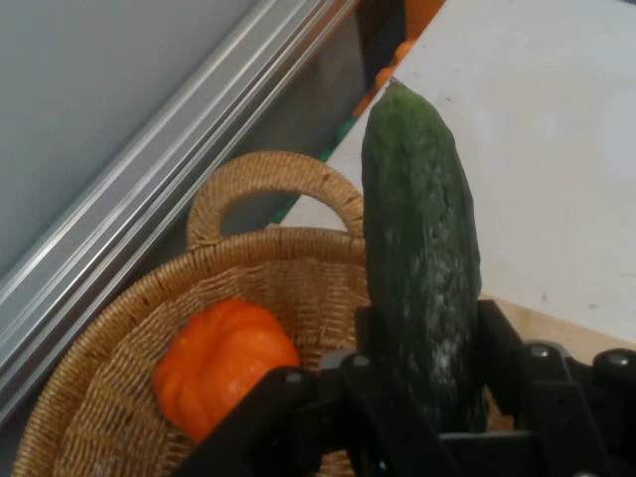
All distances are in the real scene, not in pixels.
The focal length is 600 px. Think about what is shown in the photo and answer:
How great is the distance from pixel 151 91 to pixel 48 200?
12.3 centimetres

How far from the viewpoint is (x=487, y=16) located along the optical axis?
0.564m

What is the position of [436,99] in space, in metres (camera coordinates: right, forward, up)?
(0.101, 0.515, 0.118)

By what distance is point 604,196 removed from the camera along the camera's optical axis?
441mm

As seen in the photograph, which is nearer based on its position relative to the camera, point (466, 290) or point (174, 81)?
point (466, 290)

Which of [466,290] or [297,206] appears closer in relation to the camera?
[466,290]

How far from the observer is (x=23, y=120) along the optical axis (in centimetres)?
41.3

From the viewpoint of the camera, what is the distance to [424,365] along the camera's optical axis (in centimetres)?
15.7

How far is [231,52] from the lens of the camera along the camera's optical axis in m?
0.539

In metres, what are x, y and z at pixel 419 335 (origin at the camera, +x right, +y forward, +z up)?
(0.027, 0.159, -0.026)

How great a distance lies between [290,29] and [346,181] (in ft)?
0.899

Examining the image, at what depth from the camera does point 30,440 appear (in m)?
0.314

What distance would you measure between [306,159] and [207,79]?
22.5cm

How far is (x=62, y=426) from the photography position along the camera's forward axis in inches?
13.05

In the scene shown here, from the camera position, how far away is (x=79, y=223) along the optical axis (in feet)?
1.489

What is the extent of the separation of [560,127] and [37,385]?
43.8cm

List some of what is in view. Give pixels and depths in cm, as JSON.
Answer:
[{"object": "dark green cucumber", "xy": [423, 258], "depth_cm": 16.2}, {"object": "small orange pumpkin-like vegetable", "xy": [225, 363], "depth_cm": 31.8}, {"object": "looped handle", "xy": [270, 189], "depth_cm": 33.6}]

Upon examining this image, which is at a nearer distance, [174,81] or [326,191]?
[326,191]
